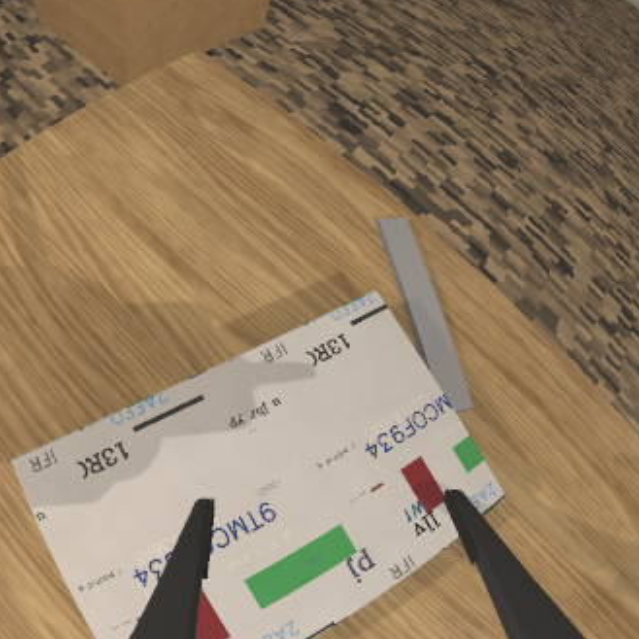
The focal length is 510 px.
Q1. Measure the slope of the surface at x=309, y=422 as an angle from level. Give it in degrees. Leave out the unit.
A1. 0

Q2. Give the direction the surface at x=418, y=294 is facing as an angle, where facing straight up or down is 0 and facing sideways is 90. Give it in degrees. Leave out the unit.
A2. 1

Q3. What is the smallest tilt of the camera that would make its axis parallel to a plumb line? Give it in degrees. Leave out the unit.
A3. 29

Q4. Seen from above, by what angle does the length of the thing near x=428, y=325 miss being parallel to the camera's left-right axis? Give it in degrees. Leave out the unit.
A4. 76

